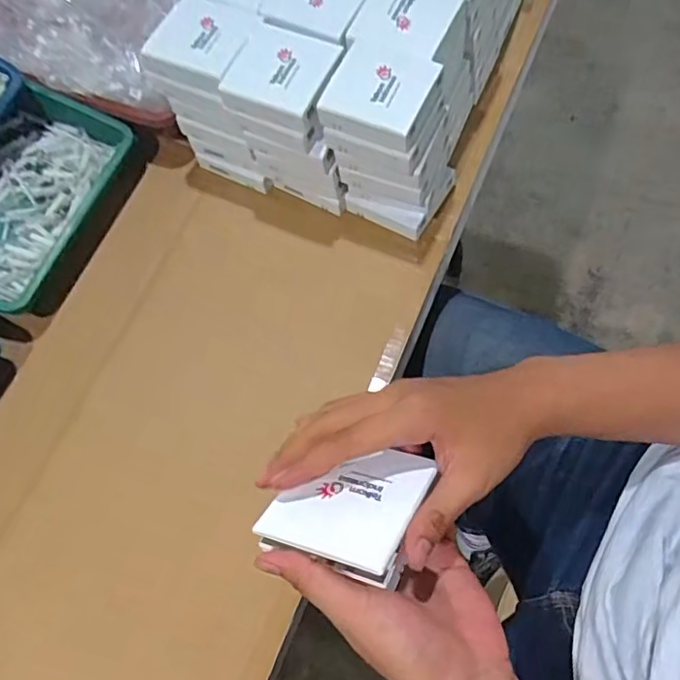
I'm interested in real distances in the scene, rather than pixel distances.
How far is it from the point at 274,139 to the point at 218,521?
1.211ft

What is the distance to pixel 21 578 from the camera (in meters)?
0.531

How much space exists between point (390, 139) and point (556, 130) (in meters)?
1.213

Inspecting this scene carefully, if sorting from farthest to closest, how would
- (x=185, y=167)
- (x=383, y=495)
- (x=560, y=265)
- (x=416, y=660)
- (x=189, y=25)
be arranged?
(x=560, y=265) > (x=185, y=167) > (x=189, y=25) > (x=383, y=495) > (x=416, y=660)

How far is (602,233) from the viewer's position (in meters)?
1.469

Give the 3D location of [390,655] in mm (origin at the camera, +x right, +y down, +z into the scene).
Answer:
(26, 163, 282)

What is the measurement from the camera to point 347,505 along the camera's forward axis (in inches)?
13.28

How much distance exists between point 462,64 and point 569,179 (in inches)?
44.13

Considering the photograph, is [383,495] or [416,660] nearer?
[416,660]

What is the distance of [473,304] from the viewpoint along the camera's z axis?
622 mm

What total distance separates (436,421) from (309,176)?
1.187 ft

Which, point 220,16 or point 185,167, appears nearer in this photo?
point 220,16

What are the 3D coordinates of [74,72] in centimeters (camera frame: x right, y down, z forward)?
(-27.3, -27.3, 70.9)

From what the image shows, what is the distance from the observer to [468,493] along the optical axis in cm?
32.8

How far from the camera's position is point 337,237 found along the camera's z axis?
636mm

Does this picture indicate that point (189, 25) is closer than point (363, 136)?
No

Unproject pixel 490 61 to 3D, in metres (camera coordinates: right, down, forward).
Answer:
(0.171, -0.302, 0.693)

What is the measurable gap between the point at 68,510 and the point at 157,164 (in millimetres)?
382

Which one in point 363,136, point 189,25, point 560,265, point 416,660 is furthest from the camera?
point 560,265

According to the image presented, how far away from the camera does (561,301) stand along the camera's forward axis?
1420mm

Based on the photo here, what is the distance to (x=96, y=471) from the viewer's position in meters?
0.587

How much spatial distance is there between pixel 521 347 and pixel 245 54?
358 millimetres

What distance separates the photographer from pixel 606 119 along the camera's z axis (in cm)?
153.5
